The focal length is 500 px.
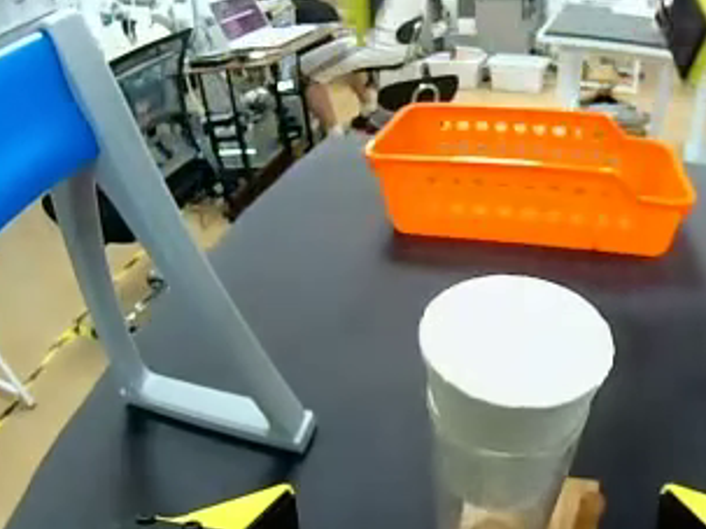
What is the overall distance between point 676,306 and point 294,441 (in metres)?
0.311

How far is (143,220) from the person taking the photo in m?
0.220

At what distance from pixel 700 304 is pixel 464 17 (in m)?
3.839

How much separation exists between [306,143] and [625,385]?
2.566 metres

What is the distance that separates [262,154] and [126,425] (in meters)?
2.351

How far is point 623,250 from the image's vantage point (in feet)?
1.303

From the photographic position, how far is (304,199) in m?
0.577

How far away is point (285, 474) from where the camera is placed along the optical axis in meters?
0.285

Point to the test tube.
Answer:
[506, 453]

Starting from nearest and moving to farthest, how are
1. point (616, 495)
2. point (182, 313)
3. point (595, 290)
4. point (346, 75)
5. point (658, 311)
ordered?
point (616, 495) → point (658, 311) → point (595, 290) → point (182, 313) → point (346, 75)

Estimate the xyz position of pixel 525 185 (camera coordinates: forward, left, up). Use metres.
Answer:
(0.388, -0.140, 0.067)

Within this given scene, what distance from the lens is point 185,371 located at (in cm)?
37.5

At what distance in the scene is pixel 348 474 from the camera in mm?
278

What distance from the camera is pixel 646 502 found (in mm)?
217

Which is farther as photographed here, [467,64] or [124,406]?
[467,64]

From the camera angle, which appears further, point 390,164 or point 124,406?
point 390,164

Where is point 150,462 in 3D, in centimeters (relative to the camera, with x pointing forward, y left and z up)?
(30.8, 14.9, -13.1)

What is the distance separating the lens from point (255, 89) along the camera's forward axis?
290.7 cm
